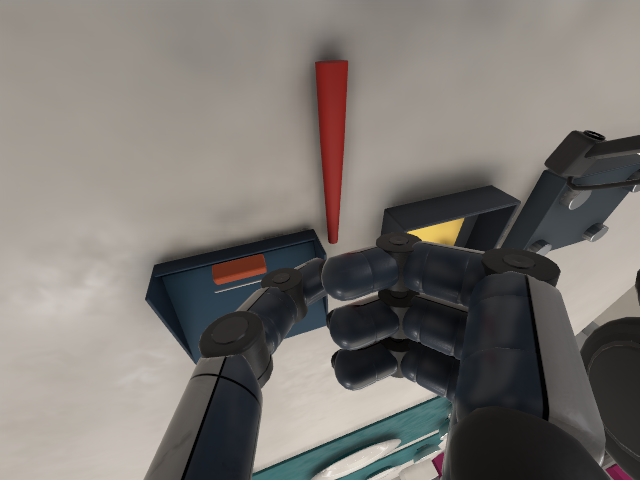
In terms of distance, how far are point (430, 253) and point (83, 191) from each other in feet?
0.713

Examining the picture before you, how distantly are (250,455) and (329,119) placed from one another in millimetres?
179

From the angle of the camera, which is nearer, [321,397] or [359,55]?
[359,55]

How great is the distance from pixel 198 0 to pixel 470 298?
7.44 inches

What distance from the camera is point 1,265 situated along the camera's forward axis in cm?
18.2

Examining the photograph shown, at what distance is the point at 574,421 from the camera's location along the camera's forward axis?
0.035 m

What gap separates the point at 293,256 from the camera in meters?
0.248

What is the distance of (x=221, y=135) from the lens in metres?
0.176

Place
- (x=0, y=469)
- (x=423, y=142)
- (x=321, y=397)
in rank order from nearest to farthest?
(x=423, y=142) < (x=0, y=469) < (x=321, y=397)

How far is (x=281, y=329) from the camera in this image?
98 mm

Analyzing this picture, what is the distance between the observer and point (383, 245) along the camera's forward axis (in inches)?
3.48

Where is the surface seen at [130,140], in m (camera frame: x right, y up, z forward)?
(-0.121, 0.064, 0.161)

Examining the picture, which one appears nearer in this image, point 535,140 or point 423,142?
point 423,142

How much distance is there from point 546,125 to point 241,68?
1.004ft

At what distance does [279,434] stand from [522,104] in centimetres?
74.2

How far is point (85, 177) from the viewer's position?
0.166 m

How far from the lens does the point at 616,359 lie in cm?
11.4

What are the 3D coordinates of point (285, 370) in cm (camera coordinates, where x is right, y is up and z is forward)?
(-5.6, -21.3, 41.2)

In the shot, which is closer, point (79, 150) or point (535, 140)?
point (79, 150)

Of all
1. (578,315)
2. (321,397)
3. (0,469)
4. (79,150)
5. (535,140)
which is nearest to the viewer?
(79,150)

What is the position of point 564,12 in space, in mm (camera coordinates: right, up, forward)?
(192, 179, 198)

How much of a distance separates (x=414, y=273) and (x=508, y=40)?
0.771 feet

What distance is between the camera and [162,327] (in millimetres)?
269
